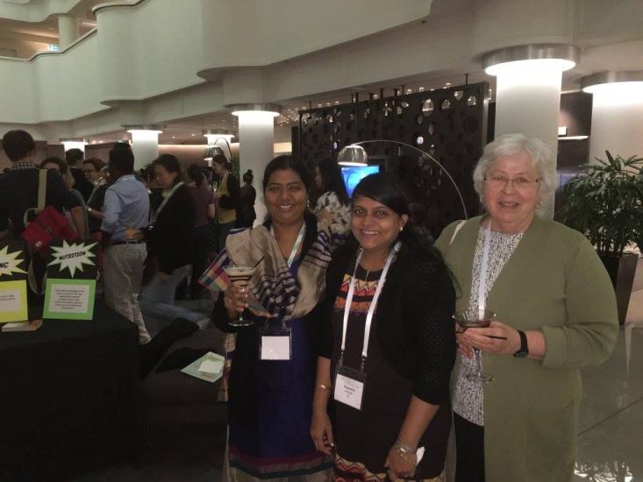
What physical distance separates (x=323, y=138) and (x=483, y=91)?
3.24m

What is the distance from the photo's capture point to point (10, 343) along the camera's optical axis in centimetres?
195

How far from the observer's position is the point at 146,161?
42.5ft

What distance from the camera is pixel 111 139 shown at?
58.5 feet

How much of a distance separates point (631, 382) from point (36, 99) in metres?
19.7

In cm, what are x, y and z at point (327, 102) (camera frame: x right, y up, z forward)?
(11, 248, 850)

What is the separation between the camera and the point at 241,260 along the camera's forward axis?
1735mm

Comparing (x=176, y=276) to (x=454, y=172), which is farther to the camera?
(x=454, y=172)

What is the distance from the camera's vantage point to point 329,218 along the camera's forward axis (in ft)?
6.45

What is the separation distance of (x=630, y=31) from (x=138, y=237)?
4395mm

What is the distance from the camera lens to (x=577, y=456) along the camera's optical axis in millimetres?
2627

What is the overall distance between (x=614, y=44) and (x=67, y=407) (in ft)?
16.7

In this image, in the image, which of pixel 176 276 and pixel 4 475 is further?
pixel 176 276

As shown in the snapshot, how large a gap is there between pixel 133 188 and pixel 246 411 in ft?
8.86

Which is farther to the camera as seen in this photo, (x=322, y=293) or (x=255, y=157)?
(x=255, y=157)

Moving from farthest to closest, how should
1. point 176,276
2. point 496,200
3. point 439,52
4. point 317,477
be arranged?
point 439,52 → point 176,276 → point 317,477 → point 496,200

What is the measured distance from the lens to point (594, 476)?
2.46 metres

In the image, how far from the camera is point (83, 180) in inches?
247

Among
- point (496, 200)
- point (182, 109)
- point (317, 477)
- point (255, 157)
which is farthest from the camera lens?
point (182, 109)

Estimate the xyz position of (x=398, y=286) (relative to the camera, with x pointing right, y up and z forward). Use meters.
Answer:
(0.23, -0.14, 1.44)

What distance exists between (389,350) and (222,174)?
5933 millimetres

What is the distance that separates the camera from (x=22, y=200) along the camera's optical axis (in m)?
3.22

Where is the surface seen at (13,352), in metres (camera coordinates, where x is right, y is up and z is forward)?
(-1.26, -0.46, 1.94)
